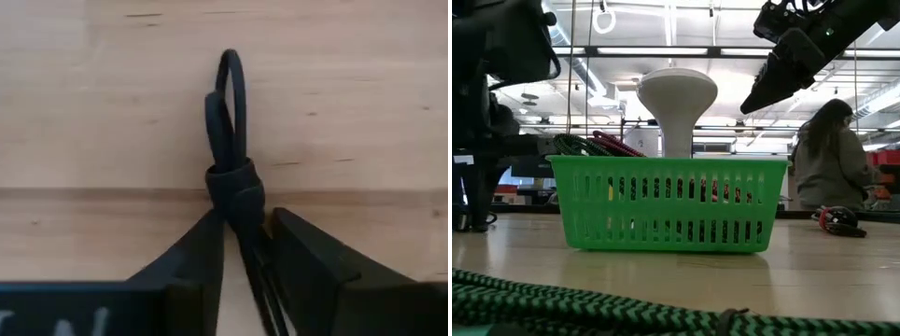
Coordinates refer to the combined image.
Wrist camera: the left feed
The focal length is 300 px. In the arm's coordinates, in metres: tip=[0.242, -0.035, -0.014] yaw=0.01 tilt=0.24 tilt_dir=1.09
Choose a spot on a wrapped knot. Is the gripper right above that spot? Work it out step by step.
Wrapped knot: at (236, 193)
Going straight down, the gripper lands at: (250, 223)
Error right in the picture ~ -0.008 m
Error up in the picture ~ 0.015 m
Picture right, in the arm's axes = (cos(yaw), sin(yaw)) = (cos(0.01), sin(0.01)) = (1.000, 0.010)
Picture up, in the arm's axes = (-sin(yaw), cos(yaw)) = (-0.010, 1.000)
Move = error right * picture right + error up * picture up = -0.008 * (1.000, 0.010) + 0.015 * (-0.010, 1.000) = (-0.008, 0.015) m
Goal = tip + move = (0.242, -0.035) + (-0.008, 0.015) = (0.234, -0.020) m
Length of the move = sqrt((-0.008)**2 + 0.015**2) = 0.017 m
Lined up (within 0.02 m)? 0.017 < 0.02, so yes
